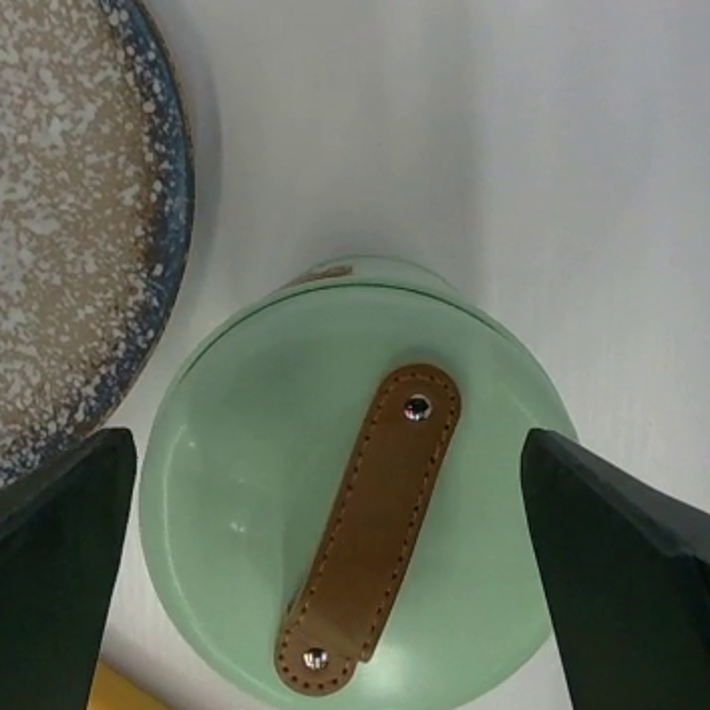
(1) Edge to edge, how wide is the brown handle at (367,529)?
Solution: 19 mm
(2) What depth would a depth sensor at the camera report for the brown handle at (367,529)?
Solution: 164 mm
